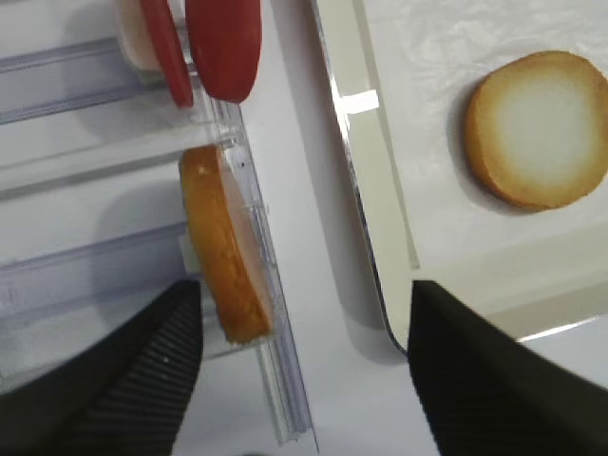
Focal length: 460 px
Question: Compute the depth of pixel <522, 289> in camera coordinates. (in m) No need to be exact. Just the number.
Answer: 0.30

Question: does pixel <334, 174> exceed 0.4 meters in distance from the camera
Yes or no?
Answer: No.

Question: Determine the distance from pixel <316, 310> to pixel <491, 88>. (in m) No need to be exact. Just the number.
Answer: 0.17

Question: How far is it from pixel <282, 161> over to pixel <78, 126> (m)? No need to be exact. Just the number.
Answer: 0.12

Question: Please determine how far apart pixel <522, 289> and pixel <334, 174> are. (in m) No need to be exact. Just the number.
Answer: 0.14

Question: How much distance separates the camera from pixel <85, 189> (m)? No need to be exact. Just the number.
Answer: 0.28

